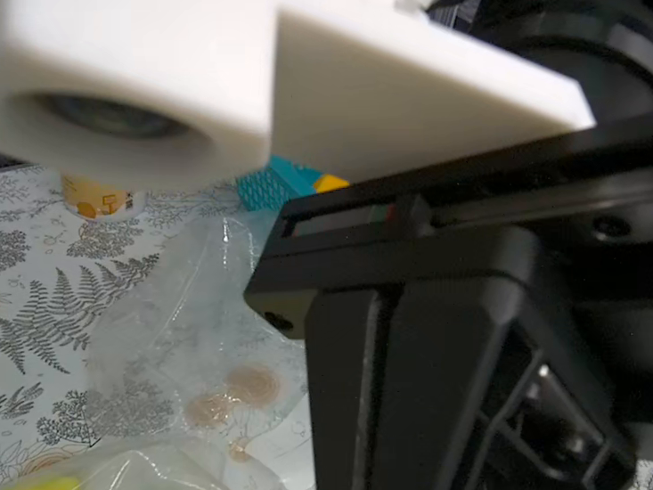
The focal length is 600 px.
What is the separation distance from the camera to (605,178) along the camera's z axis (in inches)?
3.83

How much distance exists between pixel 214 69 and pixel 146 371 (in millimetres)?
403

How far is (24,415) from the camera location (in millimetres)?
389

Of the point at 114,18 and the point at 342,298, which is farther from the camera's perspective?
the point at 342,298

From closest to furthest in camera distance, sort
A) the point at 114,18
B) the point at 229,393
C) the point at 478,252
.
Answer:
the point at 114,18 < the point at 478,252 < the point at 229,393

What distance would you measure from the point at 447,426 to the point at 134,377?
0.379 meters

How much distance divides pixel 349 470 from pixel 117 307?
414 millimetres

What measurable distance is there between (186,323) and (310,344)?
14.97 inches

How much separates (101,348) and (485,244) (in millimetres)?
400

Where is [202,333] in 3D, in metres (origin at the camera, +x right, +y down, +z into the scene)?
(-0.098, 0.068, 0.477)

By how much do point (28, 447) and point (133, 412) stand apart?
67 mm

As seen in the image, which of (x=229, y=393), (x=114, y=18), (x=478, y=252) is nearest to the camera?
(x=114, y=18)

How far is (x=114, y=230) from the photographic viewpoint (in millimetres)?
557

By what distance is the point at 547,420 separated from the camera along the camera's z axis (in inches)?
4.42

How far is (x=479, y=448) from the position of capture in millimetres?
94

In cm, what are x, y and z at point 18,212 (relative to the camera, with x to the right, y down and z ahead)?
(-27.3, -2.3, 55.0)

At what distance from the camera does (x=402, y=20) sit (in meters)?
0.084

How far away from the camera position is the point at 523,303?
96mm

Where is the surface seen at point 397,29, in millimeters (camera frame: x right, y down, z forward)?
(9, -26, 83)

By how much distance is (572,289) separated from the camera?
4.14 inches

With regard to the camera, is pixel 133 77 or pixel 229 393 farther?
pixel 229 393

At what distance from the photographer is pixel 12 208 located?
1.816ft
